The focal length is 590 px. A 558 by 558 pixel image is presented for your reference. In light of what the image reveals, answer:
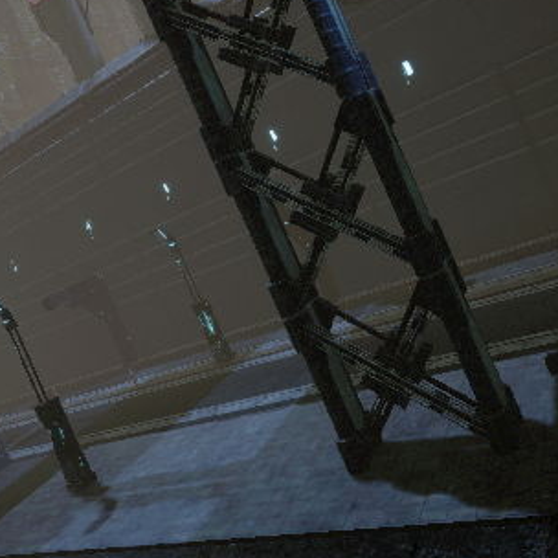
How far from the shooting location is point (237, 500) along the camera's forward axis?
1193cm

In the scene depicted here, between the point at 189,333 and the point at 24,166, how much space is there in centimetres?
1260

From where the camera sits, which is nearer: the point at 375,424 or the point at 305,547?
the point at 305,547

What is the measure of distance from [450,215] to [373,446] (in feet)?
43.8

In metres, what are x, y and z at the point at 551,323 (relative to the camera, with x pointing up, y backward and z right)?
(-0.92, -13.57, 6.03)

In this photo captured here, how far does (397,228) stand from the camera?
23.0 meters

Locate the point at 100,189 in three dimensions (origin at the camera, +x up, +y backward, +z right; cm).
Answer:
(450, -2853, -894)

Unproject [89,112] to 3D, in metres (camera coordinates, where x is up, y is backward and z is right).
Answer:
(8.26, -27.87, -9.43)

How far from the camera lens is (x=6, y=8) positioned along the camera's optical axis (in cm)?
6376

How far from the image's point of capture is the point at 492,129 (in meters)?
20.4

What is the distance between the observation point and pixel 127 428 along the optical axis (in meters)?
19.7

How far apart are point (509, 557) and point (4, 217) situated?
101ft

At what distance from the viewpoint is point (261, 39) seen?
9.81 metres

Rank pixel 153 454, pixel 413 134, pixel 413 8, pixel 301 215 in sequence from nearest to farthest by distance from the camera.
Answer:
pixel 301 215, pixel 153 454, pixel 413 8, pixel 413 134

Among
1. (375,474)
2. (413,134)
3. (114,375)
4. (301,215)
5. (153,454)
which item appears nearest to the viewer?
(301,215)

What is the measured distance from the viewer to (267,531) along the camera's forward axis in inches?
412

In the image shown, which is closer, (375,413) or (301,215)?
(301,215)

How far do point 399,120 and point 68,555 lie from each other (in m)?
16.9

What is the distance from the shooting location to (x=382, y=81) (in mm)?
21358

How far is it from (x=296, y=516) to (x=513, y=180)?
14.9 m

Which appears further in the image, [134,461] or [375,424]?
[134,461]

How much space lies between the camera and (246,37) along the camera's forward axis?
910 cm

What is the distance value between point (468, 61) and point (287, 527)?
54.0 ft
